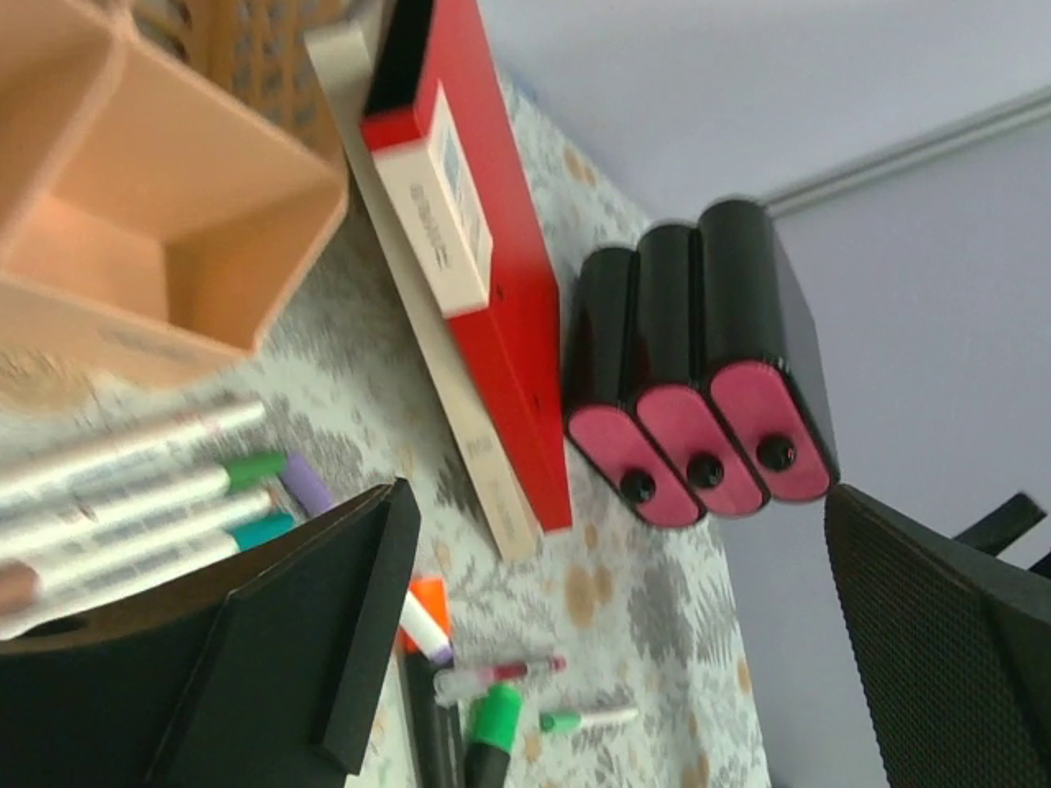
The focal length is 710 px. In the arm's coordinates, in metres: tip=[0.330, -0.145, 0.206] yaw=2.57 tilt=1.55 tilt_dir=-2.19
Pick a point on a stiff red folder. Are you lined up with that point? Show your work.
Stiff red folder: pixel (436, 127)
Where the gripper would land, going straight down: (65, 632)
Gap right in the picture ≈ -0.018 m, after correcting for the viewing angle (in raw pixels, the point is right of the landing spot)
Gap up in the picture ≈ 0.162 m
Picture right, in the arm's axes = (cos(yaw), sin(yaw)) = (cos(2.57), sin(2.57)) = (-0.841, 0.541)
Picture up, in the arm's axes = (-sin(yaw), cos(yaw)) = (-0.541, -0.841)
Move = gap right * picture right + gap up * picture up = -0.018 * (-0.841, 0.541) + 0.162 * (-0.541, -0.841) = (-0.073, -0.146) m
Goal = tip + move = (0.330, -0.145) + (-0.073, -0.146) = (0.257, -0.291) m
Distance to move = sqrt((-0.073)^2 + (-0.146)^2) = 0.163 m
Lined up (within 0.02 m)? 0.163 >= 0.02, so no
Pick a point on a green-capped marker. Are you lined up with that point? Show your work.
Green-capped marker: pixel (498, 706)
Where the gripper would land, going straight down: (65, 632)
Gap right in the picture ≈ 0.213 m
Gap up in the picture ≈ 0.023 m, after correcting for the viewing angle (in raw pixels, the point is below the landing spot)
Picture right, in the arm's axes = (cos(yaw), sin(yaw)) = (cos(2.57), sin(2.57)) = (-0.841, 0.541)
Picture up, in the arm's axes = (-sin(yaw), cos(yaw)) = (-0.541, -0.841)
Move = gap right * picture right + gap up * picture up = 0.213 * (-0.841, 0.541) + 0.023 * (-0.541, -0.841) = (-0.192, 0.096) m
Goal = tip + move = (0.330, -0.145) + (-0.192, 0.096) = (0.138, -0.049) m
Distance to move = sqrt((-0.192)^2 + 0.096^2) = 0.215 m
Lined up (within 0.02 m)? 0.215 >= 0.02, so no
